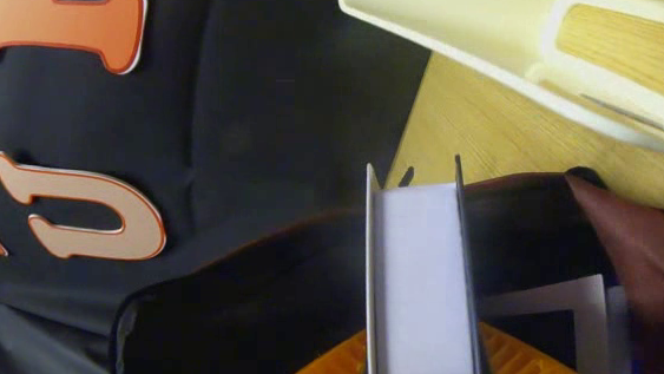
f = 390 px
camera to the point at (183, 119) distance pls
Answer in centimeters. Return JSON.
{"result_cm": 45.3}
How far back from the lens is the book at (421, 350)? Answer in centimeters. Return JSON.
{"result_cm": 10.1}
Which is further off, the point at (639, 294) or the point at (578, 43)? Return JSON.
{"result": "point at (578, 43)"}
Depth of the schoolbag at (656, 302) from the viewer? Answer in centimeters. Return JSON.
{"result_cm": 12.0}
